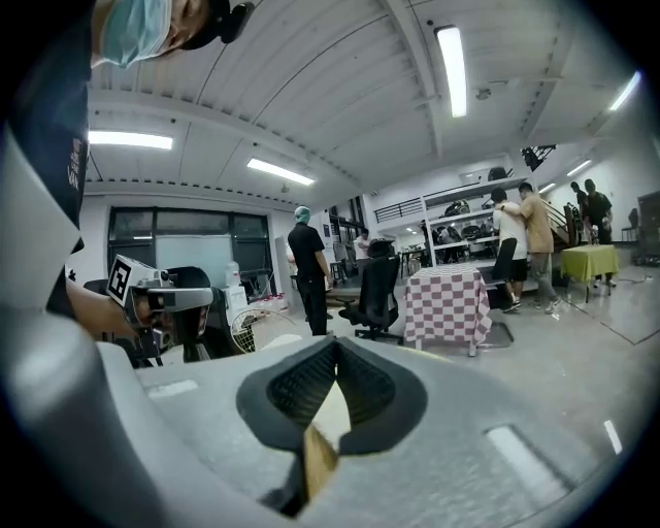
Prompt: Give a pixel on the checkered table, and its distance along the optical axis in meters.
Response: 449,304, 1.10 metres

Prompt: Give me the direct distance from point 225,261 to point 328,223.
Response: Approximately 3.53 metres.

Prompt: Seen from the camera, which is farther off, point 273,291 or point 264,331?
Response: The farther one is point 273,291.

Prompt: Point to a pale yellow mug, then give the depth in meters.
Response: This image doesn't seem to have a pale yellow mug in it.

